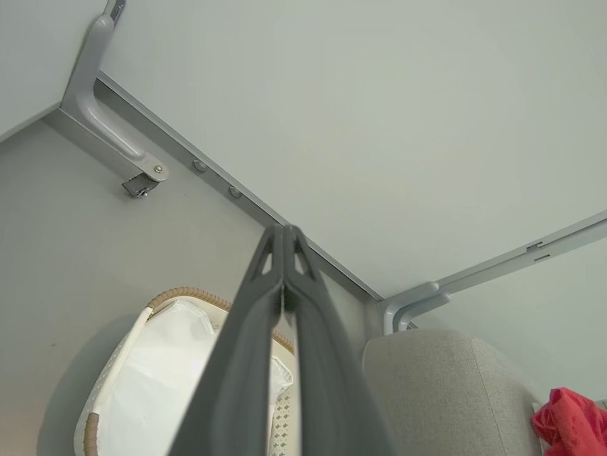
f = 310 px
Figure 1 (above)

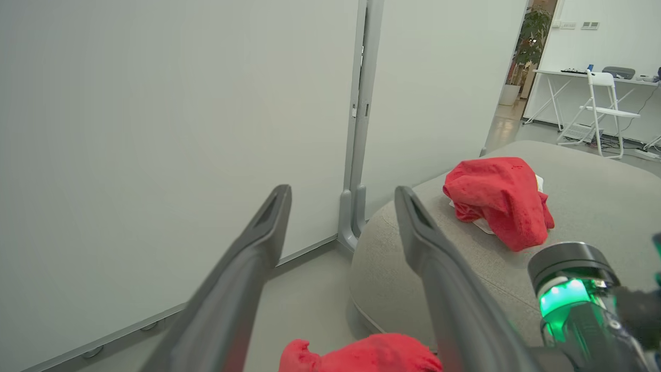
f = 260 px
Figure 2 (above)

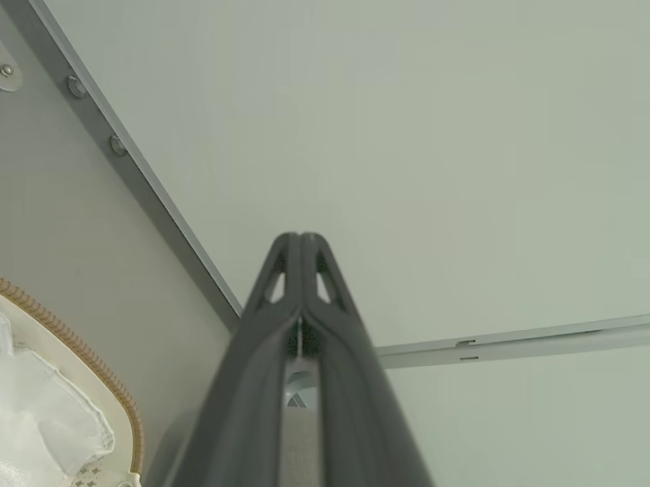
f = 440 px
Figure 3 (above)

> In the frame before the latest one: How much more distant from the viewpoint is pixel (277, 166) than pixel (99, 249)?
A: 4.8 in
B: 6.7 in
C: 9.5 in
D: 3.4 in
B
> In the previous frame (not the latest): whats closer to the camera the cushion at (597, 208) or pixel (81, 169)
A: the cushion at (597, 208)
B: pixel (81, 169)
B
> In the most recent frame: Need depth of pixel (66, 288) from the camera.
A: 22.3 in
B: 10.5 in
A
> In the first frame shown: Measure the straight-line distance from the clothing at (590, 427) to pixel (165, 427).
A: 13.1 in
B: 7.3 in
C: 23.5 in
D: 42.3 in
C
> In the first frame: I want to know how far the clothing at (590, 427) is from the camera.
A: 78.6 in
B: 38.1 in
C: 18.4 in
C
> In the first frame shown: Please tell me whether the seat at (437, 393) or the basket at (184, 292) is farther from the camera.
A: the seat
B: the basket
A
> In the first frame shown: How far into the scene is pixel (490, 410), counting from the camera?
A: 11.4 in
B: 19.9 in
B
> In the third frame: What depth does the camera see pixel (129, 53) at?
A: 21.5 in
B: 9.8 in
A
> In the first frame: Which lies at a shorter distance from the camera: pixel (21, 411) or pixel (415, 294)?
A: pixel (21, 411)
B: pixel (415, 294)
A
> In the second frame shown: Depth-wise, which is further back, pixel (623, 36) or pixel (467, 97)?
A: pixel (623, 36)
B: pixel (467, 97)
A
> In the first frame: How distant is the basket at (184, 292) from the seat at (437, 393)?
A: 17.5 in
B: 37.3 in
A
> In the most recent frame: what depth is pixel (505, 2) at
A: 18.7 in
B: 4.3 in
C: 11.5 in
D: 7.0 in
A
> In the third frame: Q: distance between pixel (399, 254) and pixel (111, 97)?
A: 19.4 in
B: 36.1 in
A
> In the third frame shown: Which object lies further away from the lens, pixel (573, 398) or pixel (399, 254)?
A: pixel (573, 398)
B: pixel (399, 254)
A
